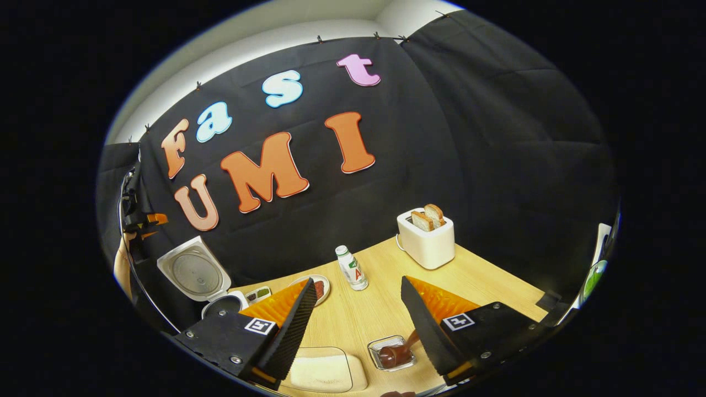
How far do you reckon the small dish @ (x=259, y=293) is from the small bottle @ (x=353, y=268)? About 49.8 centimeters, straight-line.
Which is nearer in depth, the small dish @ (x=259, y=293) or the white toaster @ (x=426, y=242)? The white toaster, it seems.
depth of the spot at pixel (x=414, y=143) relative to the small bottle @ (x=353, y=268), how much more About 29.5 centimeters.
At what distance from the camera does the plate @ (x=321, y=285) appear? Maybe 58.3 centimeters.
Could you figure out which of the wooden table @ (x=485, y=281) and the spot at pixel (x=499, y=203) is farther away? the spot at pixel (x=499, y=203)
Check if the spot at pixel (x=278, y=317) is closer to camera than the spot at pixel (x=327, y=202). yes
Let me know the depth of the spot at pixel (x=458, y=320). Around 6.1 centimeters.
